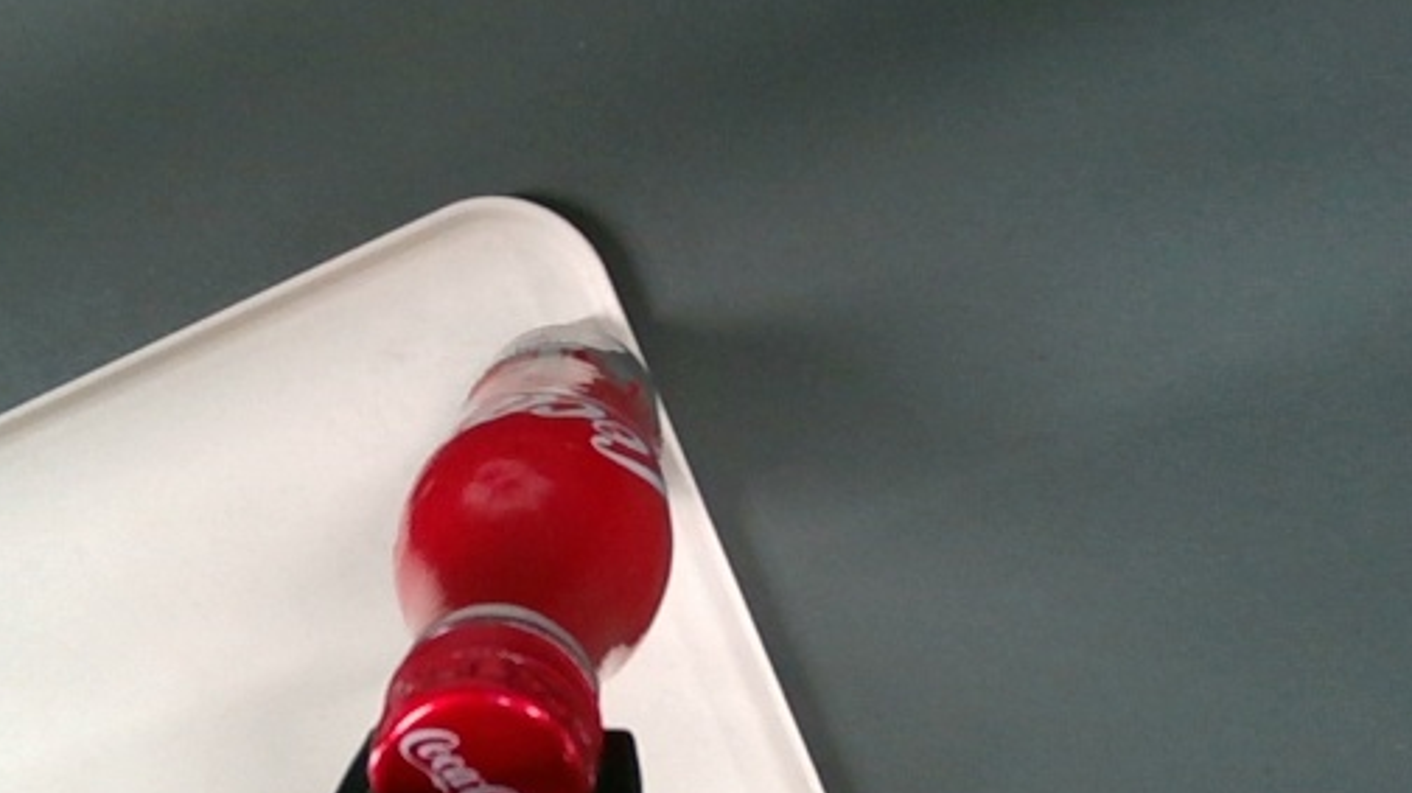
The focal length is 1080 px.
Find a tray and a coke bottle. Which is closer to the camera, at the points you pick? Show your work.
Tray: at (32, 673), depth ≈ 35.6 cm
Coke bottle: at (533, 511), depth ≈ 17.4 cm
Comparison: 17.4 < 35.6
Closer: coke bottle
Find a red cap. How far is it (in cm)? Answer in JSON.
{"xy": [480, 780], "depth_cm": 12.7}
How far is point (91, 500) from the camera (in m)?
0.34
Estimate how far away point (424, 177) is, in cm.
31.2
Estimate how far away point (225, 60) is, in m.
0.31
